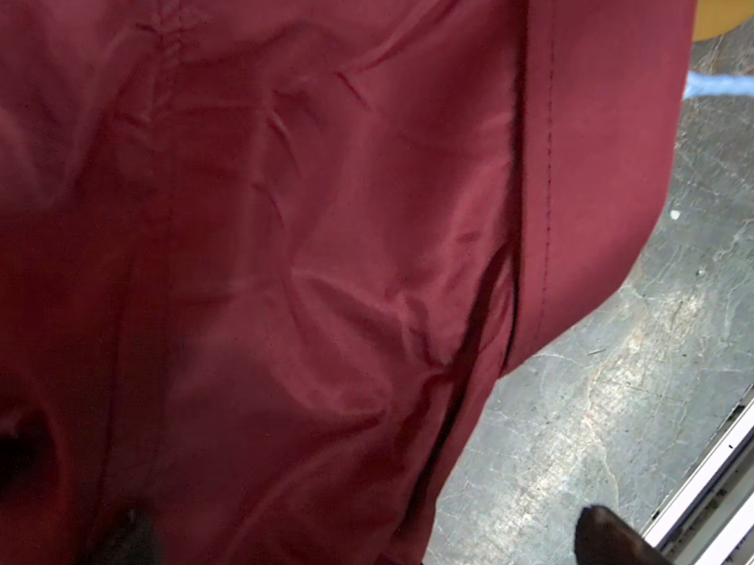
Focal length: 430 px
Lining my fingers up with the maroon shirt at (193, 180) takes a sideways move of 4 cm left.
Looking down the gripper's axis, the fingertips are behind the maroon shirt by 5 cm.
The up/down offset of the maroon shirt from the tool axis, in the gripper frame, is 6 cm up.
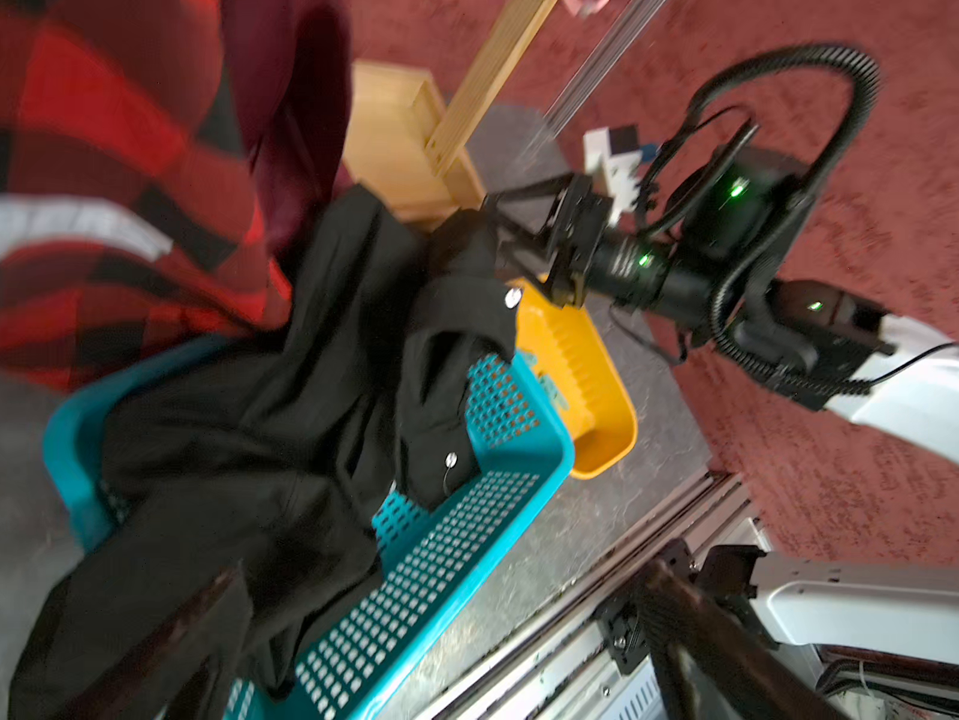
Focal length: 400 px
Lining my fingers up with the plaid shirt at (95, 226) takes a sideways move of 15 cm left.
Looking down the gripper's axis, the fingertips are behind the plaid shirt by 12 cm.
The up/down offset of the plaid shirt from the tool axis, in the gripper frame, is 6 cm up.
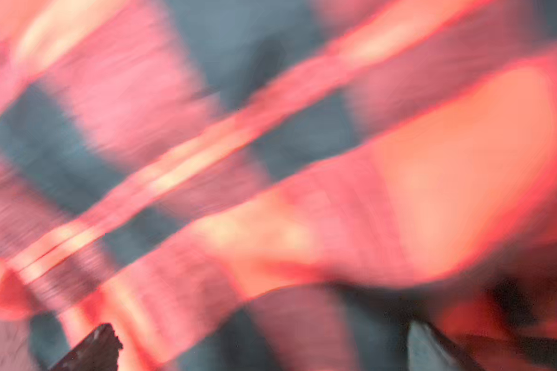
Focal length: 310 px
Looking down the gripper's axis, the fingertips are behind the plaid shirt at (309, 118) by 2 cm.
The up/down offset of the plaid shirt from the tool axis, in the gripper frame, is 6 cm up.
